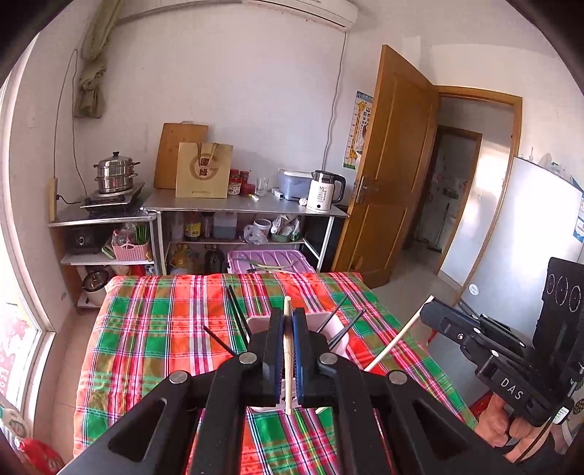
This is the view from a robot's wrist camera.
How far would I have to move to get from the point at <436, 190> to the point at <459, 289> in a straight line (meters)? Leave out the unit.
1.70
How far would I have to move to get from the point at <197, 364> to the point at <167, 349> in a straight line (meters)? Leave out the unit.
0.07
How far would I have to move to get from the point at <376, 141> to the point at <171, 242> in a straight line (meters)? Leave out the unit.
1.48
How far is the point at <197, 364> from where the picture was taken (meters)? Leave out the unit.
0.36
